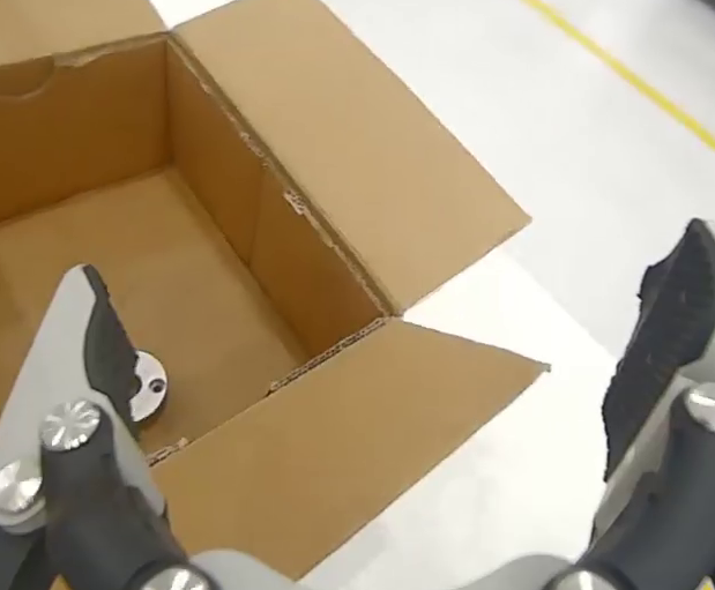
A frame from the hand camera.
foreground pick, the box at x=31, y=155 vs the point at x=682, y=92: the box at x=31, y=155
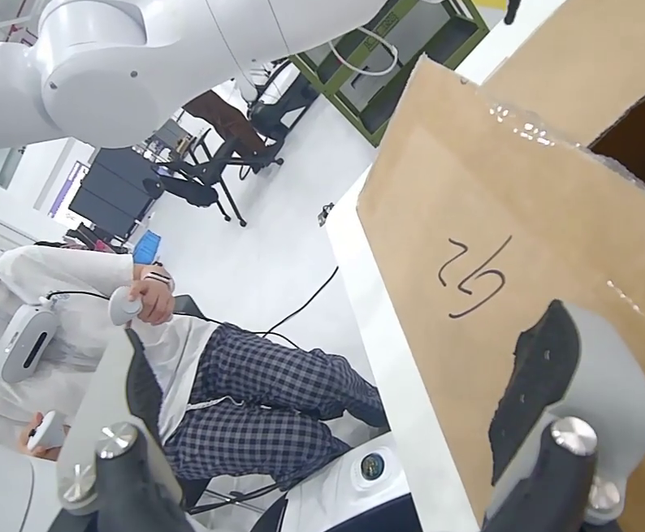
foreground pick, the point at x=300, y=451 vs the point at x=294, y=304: the point at x=300, y=451
